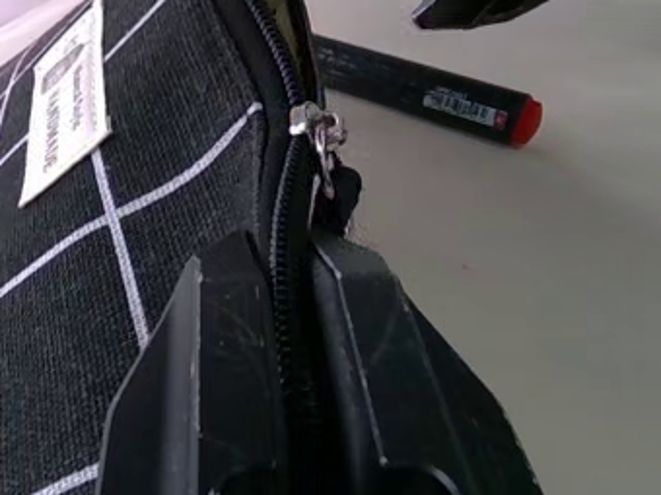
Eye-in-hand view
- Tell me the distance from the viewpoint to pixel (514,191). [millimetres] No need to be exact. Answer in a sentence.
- From the viewpoint of this photo, pixel (514,191) is 254 millimeters away.
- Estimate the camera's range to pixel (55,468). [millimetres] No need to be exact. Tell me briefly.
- The z-distance from the camera to pixel (55,468) is 111 millimeters.
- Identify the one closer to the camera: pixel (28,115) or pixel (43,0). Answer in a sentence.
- In this photo, of pixel (28,115) and pixel (43,0), the one closer to the camera is pixel (28,115).
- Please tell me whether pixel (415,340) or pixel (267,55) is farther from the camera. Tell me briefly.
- For pixel (415,340) versus pixel (267,55), the deeper object is pixel (267,55).
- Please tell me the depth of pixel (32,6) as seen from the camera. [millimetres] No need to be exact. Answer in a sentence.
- Judging by eye, pixel (32,6) is 319 millimeters from the camera.
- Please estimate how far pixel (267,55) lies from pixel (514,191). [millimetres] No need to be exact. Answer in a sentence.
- The direct distance between pixel (267,55) and pixel (514,191) works out to 149 millimeters.
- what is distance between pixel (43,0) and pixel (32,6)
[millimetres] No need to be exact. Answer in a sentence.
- The actual distance between pixel (43,0) and pixel (32,6) is close to 6 millimeters.
